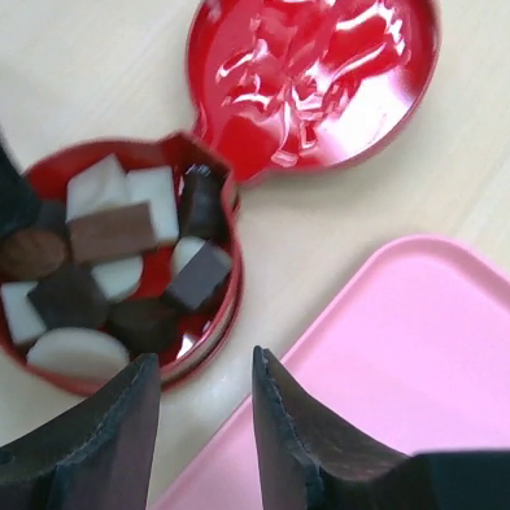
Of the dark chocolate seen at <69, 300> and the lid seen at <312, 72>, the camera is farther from the lid.
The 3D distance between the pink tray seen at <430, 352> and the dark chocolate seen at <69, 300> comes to 0.16 m.
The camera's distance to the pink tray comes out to 0.23 m.
